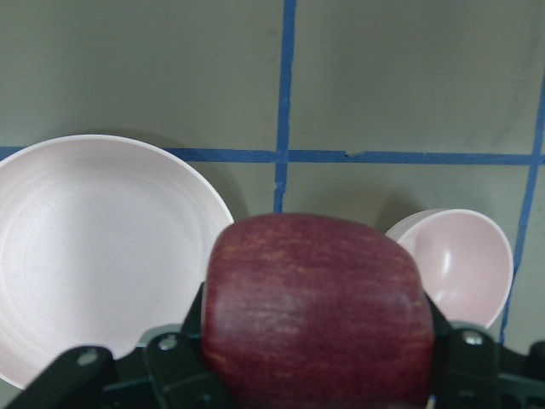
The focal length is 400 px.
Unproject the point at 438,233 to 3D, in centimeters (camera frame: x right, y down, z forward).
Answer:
(14.3, 2.7, 35.7)

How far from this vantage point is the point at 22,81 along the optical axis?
0.272m

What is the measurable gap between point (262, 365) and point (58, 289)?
0.835 feet

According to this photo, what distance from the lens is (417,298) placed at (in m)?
0.118

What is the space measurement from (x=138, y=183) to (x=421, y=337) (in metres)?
0.240

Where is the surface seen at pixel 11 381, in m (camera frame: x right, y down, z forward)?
(-0.189, 0.126, 0.279)

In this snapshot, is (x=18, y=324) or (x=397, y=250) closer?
(x=397, y=250)

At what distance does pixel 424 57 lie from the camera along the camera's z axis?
33.2 centimetres

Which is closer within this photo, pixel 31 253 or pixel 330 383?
pixel 330 383

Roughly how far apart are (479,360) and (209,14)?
10.97 inches

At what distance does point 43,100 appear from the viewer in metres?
0.277

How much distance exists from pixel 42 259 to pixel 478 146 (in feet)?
1.220

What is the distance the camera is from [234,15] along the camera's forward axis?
29.3 centimetres

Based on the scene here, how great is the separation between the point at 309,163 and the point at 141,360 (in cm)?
24.2

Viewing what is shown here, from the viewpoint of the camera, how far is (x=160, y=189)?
0.299 meters

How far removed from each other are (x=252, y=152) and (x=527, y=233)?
11.25 inches

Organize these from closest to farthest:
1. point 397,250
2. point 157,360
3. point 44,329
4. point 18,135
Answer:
point 157,360, point 397,250, point 18,135, point 44,329

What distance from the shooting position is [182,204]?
0.305m

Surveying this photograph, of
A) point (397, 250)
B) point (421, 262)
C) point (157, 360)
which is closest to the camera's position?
point (157, 360)

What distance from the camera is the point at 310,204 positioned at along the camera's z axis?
1.100 ft

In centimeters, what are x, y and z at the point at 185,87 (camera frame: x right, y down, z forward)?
(-7.0, -8.6, 29.6)

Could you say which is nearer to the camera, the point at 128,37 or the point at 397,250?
the point at 397,250

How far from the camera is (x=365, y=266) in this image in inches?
4.59
